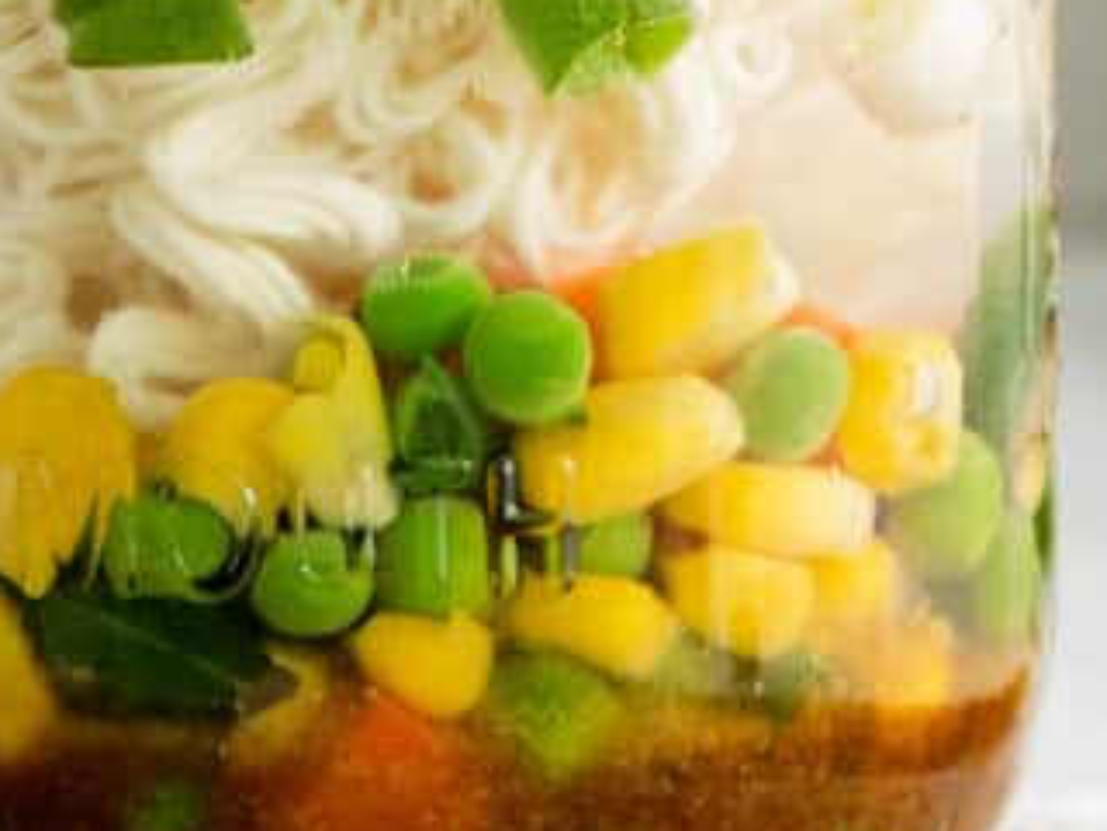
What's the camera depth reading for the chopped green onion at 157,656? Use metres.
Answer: about 0.578 meters
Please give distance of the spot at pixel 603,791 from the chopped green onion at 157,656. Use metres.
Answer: about 0.028 meters
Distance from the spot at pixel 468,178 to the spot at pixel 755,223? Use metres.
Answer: about 0.019 meters
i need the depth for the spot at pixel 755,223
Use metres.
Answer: about 0.581 meters
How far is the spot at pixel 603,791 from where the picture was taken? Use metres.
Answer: about 0.582 meters
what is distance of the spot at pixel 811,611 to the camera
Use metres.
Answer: about 0.583 meters
